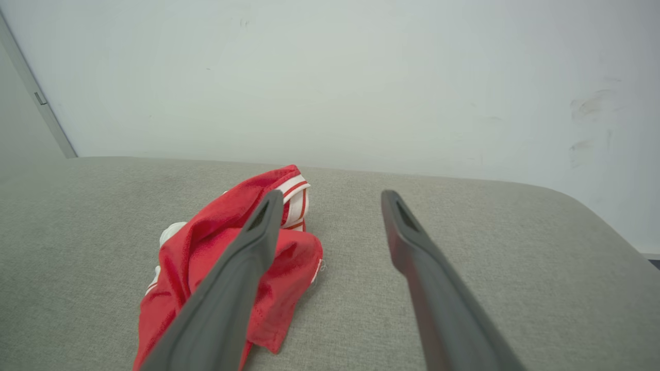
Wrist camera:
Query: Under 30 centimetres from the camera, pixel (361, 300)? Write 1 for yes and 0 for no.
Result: 1
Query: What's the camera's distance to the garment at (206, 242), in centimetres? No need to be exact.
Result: 19 centimetres
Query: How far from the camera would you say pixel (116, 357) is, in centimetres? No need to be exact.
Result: 20 centimetres
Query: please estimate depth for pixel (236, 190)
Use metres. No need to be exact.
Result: 0.22 metres
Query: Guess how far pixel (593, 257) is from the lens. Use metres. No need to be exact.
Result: 0.29 metres
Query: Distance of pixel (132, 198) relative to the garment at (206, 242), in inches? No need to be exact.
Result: 11 inches
